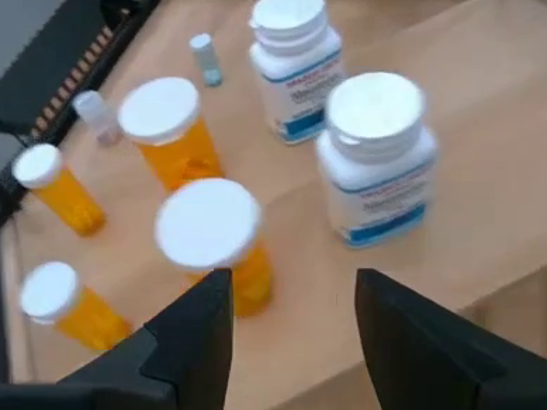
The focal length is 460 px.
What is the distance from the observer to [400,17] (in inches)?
23.07

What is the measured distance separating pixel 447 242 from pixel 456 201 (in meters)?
0.026

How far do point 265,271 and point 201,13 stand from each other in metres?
0.567

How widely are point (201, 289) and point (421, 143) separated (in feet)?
0.456

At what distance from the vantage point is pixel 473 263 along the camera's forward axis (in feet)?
0.754

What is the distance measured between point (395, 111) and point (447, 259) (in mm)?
88

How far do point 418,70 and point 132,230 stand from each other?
0.218 metres

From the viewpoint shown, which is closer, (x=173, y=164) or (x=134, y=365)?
(x=134, y=365)

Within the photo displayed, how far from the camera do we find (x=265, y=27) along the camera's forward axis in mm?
237

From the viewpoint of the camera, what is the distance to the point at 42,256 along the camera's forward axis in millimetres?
280

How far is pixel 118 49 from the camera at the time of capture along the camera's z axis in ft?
2.127

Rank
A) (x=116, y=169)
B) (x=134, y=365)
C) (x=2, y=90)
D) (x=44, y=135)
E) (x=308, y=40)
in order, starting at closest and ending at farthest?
(x=134, y=365)
(x=308, y=40)
(x=116, y=169)
(x=44, y=135)
(x=2, y=90)

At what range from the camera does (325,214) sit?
0.262 meters

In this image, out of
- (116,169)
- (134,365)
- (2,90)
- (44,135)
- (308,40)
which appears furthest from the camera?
(2,90)

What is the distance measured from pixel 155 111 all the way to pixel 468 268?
17.9 centimetres

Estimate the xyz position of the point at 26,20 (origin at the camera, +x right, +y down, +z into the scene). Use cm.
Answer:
(-144.9, -108.2, 259.0)

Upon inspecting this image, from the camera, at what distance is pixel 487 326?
356 mm

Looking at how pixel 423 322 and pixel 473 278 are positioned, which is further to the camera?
pixel 473 278

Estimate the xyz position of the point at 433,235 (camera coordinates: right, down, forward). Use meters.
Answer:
(0.084, 0.016, 0.242)

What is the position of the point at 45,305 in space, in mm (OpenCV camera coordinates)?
(-97, 43, 187)

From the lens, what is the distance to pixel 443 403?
0.066m

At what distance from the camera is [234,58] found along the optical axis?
1.973 ft

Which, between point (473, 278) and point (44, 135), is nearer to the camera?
point (473, 278)
